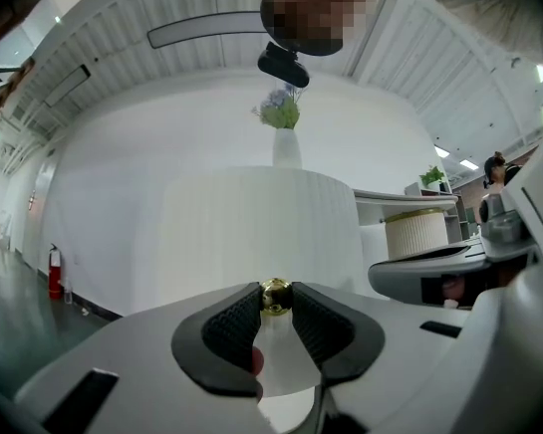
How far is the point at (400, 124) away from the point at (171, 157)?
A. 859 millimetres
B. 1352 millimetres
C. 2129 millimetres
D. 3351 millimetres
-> C. 2129 millimetres
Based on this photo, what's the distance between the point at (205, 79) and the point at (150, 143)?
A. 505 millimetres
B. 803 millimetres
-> B. 803 millimetres
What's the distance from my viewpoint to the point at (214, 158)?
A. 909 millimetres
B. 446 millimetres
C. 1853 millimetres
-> A. 909 millimetres
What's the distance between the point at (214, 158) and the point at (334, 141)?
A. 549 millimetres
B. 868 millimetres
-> B. 868 millimetres
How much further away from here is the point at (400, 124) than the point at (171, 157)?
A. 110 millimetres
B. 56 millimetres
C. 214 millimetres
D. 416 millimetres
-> C. 214 millimetres
